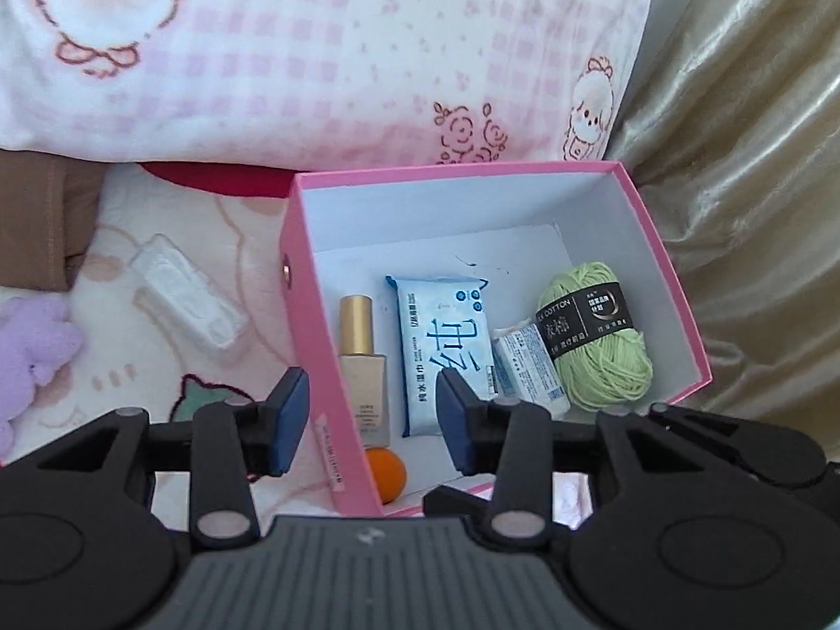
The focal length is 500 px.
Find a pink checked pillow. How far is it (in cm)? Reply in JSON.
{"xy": [309, 3], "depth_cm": 31.5}
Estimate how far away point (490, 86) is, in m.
0.416
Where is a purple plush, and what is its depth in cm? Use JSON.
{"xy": [4, 359], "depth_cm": 25.9}
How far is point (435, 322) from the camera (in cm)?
37.6
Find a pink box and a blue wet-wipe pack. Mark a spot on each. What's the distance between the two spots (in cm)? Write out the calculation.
Pink box: at (672, 279), depth ≈ 35.4 cm
Blue wet-wipe pack: at (444, 352), depth ≈ 36.9 cm
Gap in the image plane ≈ 19.7 cm
Depth gap = 36.9 − 35.4 = 1.5 cm
Total distance = √(gap in the image plane² + depth gap²) = √(19.7² + 1.5²) = 19.8 cm
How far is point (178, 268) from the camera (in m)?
0.302
